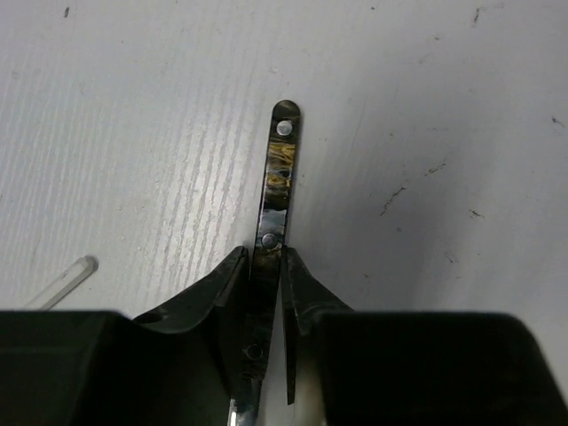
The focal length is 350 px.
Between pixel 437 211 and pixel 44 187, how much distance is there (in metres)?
0.168

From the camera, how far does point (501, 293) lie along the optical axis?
0.147m

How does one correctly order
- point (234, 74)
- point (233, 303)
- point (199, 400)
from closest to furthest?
point (199, 400) → point (233, 303) → point (234, 74)

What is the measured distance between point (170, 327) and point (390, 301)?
0.107 m

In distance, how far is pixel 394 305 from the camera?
0.149 m

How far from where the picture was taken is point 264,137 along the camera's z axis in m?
0.146

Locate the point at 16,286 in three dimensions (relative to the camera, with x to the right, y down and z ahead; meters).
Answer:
(-0.115, 0.031, 0.152)

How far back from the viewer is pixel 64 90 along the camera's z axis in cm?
14.7

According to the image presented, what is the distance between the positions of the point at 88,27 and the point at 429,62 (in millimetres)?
143

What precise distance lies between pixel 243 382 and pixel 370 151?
0.362ft

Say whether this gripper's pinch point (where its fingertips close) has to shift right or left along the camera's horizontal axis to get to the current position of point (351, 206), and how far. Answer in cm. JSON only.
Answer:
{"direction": "right", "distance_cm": 3.7}

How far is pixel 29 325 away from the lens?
34 millimetres

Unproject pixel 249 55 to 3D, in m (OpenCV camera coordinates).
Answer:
(-0.011, -0.067, 0.144)

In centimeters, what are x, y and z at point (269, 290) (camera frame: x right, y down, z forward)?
(-0.3, 3.1, 14.4)

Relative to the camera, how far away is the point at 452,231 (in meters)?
0.146

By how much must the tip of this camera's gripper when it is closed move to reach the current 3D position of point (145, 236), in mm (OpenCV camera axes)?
(-52, -8, 0)

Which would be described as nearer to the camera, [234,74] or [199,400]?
[199,400]

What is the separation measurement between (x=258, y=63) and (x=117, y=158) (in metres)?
0.072

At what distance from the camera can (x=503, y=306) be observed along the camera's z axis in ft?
0.484

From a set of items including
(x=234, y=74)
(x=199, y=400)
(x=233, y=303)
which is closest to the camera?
(x=199, y=400)

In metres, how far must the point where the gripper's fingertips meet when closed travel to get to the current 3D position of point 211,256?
0.023

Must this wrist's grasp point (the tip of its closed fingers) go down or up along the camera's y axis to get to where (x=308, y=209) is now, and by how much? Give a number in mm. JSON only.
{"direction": "up", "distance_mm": 19}

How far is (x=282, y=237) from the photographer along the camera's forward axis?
0.145m

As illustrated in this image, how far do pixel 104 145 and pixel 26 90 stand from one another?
0.041m

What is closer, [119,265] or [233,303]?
[233,303]

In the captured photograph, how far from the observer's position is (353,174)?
146mm

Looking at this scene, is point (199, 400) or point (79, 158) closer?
point (199, 400)
